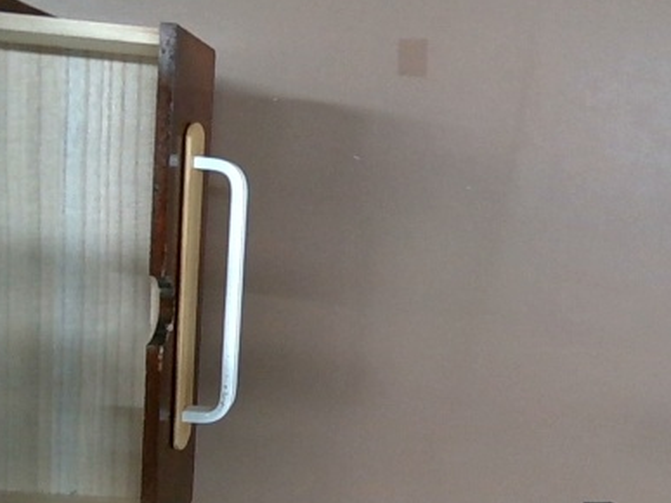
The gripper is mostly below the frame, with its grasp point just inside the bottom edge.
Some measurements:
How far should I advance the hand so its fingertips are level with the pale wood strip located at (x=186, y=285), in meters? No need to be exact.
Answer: 0.26 m or so.
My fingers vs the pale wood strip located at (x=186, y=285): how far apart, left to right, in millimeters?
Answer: My estimate is 137 mm left.
